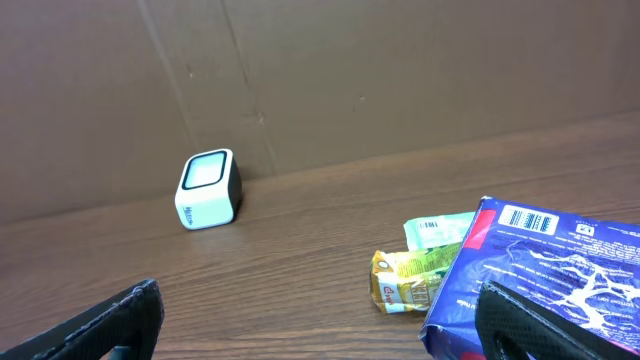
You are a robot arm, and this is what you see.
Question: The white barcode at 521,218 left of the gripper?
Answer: No

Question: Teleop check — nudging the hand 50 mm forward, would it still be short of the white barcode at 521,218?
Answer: Yes

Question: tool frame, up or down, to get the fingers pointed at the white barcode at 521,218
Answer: Down

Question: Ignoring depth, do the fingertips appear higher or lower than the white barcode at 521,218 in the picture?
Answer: Lower

